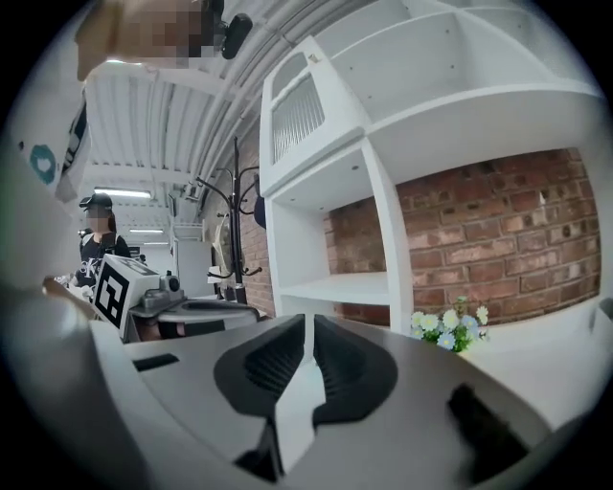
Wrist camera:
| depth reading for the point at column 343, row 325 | 8.9 centimetres |
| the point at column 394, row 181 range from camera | 35.7 centimetres |
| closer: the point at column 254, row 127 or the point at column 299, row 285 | The point at column 299, row 285 |
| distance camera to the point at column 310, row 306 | 42.5 centimetres |
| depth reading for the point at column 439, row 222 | 34.4 centimetres |
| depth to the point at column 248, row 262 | 120.0 centimetres |
